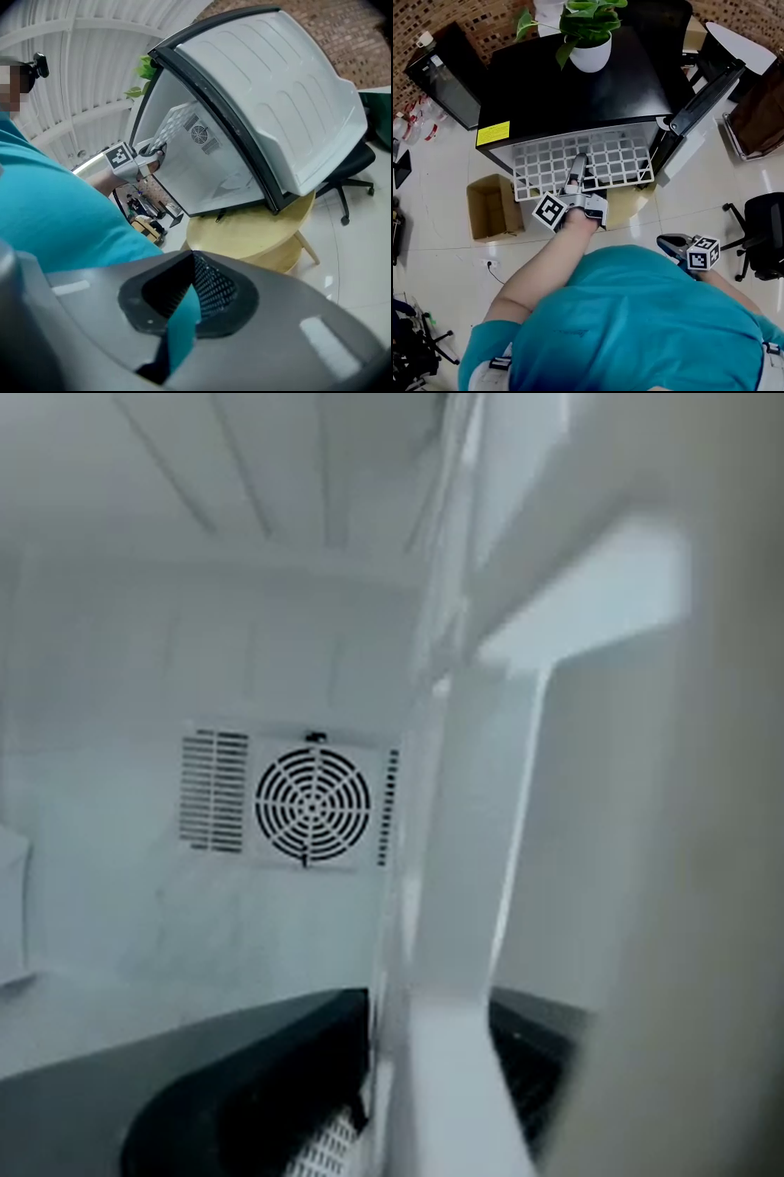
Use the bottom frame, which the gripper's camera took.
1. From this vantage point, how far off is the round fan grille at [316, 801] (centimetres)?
26
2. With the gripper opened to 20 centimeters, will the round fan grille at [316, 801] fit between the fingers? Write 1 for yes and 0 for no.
1
